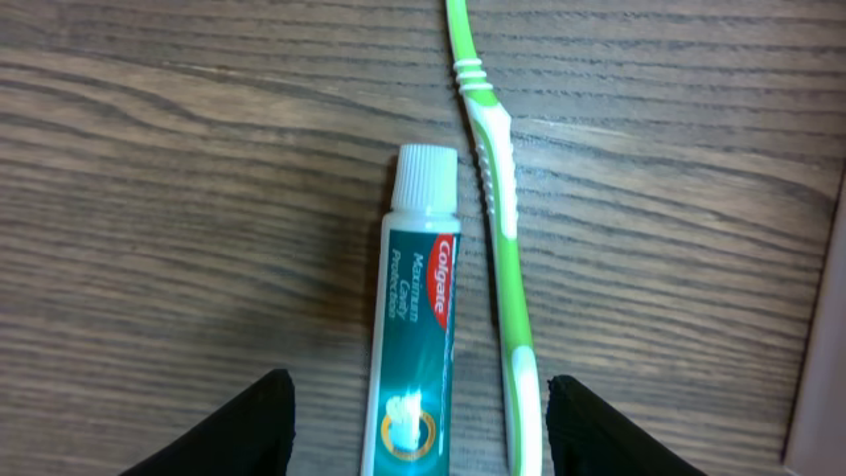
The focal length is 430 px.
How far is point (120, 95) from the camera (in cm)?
12.3
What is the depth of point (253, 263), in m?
0.127
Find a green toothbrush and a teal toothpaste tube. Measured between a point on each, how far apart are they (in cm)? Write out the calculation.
Green toothbrush: pixel (485, 111), depth ≈ 11.7 cm
Teal toothpaste tube: pixel (410, 401), depth ≈ 11.2 cm
Difference across the image ≈ 8.0 cm
Depth difference = 11.7 − 11.2 = 0.5 cm
Distance = √(difference across the image² + depth difference²) = √(8.0² + 0.5²) = 8.0 cm
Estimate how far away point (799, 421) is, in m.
0.133
